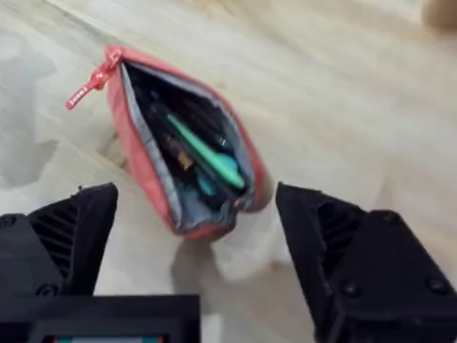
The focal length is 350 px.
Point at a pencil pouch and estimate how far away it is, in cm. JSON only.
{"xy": [182, 143], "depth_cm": 34.8}
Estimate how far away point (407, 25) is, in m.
0.383
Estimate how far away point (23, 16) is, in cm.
50.5
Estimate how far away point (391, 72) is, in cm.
37.0
